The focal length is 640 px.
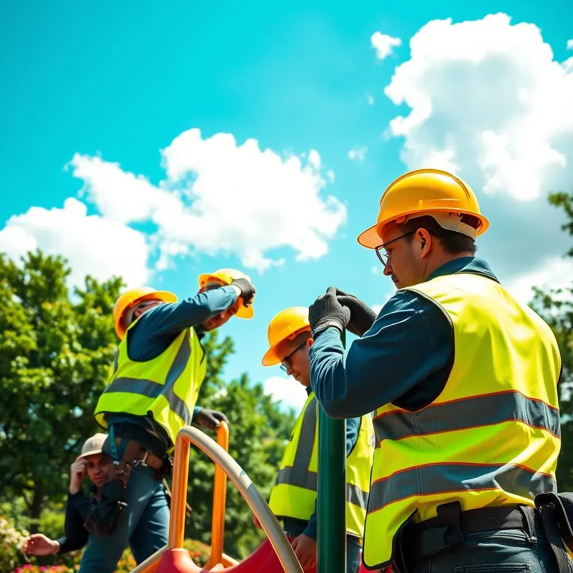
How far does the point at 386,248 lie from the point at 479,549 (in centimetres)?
95

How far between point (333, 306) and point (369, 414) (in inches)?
64.1

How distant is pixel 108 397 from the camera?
150 inches

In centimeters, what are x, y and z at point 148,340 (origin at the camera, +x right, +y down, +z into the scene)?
(-84, 33, 392)

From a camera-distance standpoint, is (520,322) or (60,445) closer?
(520,322)

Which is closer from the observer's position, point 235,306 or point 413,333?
point 413,333

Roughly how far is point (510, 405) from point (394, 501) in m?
0.38

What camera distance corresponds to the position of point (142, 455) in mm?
3715

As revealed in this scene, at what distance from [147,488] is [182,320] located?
98 centimetres

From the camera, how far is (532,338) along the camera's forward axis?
1812 millimetres

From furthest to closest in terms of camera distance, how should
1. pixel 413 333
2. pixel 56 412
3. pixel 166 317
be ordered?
pixel 56 412, pixel 166 317, pixel 413 333

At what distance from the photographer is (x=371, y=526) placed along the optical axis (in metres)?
1.72

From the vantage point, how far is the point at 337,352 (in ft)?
5.89

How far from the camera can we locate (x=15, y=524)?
17969 millimetres

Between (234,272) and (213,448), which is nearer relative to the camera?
(213,448)

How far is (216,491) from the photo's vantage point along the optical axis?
10.4ft

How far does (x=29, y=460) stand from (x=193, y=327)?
543 inches

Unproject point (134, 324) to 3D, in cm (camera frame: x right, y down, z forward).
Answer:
(-95, 24, 400)

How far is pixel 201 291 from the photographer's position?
173 inches

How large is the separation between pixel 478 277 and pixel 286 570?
3.34 feet

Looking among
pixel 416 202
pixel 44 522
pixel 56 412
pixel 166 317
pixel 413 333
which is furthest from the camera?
pixel 44 522

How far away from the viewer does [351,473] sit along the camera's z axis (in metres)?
3.13

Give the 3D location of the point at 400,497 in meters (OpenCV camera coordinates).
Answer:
(0.29, 0.53, 1.62)
